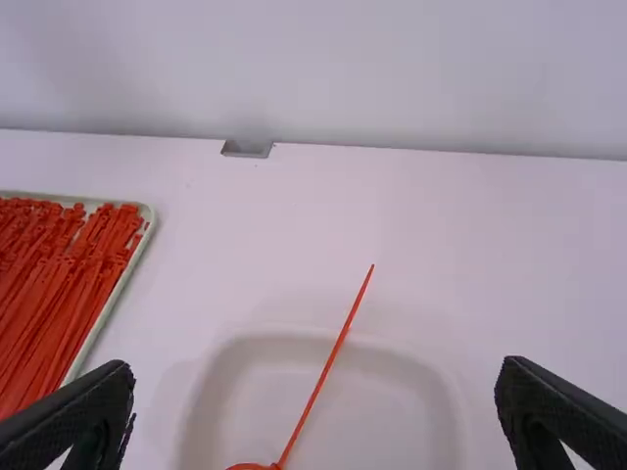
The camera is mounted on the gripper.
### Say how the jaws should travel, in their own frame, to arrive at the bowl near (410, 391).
Right 7.1cm, down 15.6cm, forward 13.9cm.

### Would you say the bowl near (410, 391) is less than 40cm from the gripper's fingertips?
Yes.

